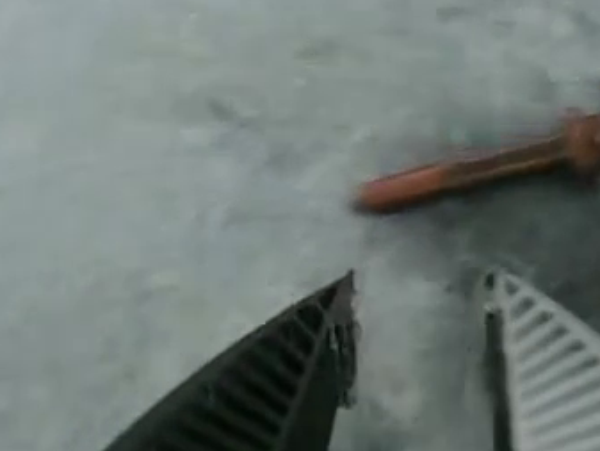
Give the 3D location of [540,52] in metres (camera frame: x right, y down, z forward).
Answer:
(0.072, -0.052, 0.233)

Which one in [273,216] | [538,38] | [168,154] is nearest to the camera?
[538,38]

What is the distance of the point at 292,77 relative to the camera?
0.280m

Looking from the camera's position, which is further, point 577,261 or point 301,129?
point 301,129

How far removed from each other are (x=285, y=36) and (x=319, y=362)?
0.193m

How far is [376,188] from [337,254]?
24 mm

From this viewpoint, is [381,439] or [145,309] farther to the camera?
[145,309]

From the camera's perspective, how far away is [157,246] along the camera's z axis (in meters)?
0.284

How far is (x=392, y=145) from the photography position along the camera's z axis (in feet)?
0.815

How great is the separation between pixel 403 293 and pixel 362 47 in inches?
3.54

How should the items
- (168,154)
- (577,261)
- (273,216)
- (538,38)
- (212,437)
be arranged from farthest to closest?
(168,154), (273,216), (538,38), (577,261), (212,437)

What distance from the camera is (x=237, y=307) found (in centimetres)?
25.7

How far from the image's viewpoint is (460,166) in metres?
0.226

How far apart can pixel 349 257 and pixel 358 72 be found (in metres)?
0.066

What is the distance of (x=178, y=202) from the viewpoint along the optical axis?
28.7 centimetres

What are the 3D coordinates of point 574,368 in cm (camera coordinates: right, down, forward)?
(3.5, 1.8, 10.2)

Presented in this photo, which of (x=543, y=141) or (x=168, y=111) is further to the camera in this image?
(x=168, y=111)

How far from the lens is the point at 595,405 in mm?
94

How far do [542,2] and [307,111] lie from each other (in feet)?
0.278

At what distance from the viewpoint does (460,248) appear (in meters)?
0.224

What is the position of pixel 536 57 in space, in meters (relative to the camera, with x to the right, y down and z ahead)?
(0.071, -0.050, 0.233)

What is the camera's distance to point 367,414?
0.222 meters

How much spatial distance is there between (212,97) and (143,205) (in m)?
0.046
